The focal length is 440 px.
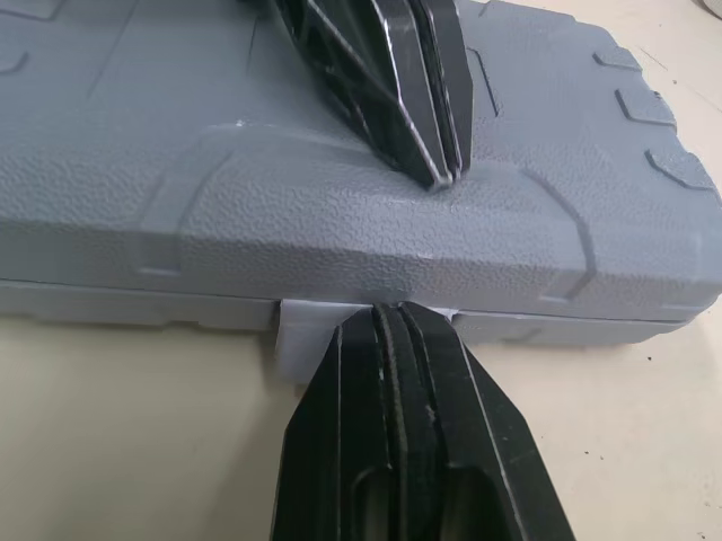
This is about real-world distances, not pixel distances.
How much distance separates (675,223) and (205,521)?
0.12m

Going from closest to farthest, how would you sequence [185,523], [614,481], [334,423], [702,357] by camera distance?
[334,423] → [185,523] → [614,481] → [702,357]

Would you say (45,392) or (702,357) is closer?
(45,392)

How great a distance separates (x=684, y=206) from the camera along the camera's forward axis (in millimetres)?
107

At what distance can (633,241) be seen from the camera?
9.7 cm

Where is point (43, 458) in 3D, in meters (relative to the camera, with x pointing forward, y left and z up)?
(0.087, 0.063, -0.037)

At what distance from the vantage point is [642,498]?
0.11 metres

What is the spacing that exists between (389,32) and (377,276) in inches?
1.76

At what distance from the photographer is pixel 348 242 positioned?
80 millimetres

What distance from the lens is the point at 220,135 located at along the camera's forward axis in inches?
3.33

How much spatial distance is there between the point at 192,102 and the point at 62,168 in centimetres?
2.7

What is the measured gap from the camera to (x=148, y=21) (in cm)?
10.3

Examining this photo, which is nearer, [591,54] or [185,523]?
[185,523]

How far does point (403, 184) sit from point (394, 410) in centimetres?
4.5

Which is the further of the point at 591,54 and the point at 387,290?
the point at 591,54

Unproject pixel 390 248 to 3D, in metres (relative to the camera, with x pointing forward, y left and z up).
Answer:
(0.082, -0.005, 0.004)

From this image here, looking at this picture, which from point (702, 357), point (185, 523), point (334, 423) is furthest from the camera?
point (702, 357)

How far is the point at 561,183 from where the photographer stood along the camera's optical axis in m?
0.10

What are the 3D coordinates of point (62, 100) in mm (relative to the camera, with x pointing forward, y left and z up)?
(82, 56, 32)

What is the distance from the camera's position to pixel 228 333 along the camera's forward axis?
0.353ft

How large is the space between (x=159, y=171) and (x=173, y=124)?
12 mm

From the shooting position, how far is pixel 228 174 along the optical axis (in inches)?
3.15

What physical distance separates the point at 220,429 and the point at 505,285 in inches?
2.65
